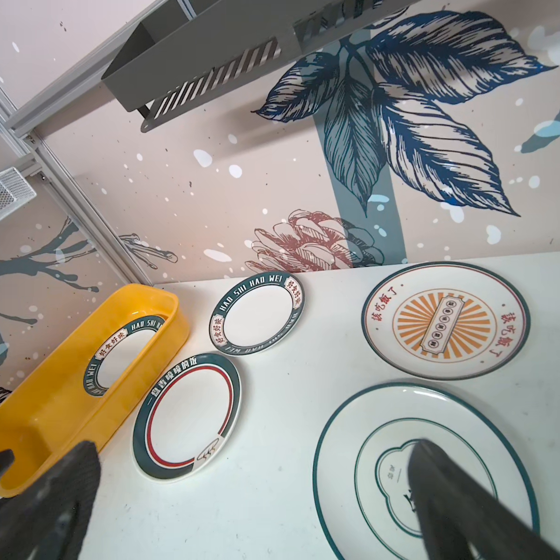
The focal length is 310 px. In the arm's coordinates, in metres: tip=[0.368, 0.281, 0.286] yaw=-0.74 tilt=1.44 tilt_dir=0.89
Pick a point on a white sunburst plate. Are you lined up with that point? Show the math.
White sunburst plate: at (444, 313)
Going straight down, the gripper lands: below the picture
Offset right in the picture ≈ 0.156 m
Offset up in the picture ≈ 0.255 m
Picture right, in the arm's axes = (cos(yaw), sin(yaw)) = (cos(-0.74), sin(-0.74)) = (0.738, -0.674)
Picture up, in the arm's axes = (-sin(yaw), cos(yaw)) = (0.674, 0.738)
Move = offset right * picture right + offset up * picture up = 0.156 * (0.738, -0.674) + 0.255 * (0.674, 0.738) = (0.287, 0.083) m
New position = tip + move = (0.368, 0.281) + (0.287, 0.083) = (0.655, 0.364) m
Distance to move = sqrt(0.287^2 + 0.083^2) = 0.299 m
Lined up (within 0.02 m)? 0.299 >= 0.02, so no
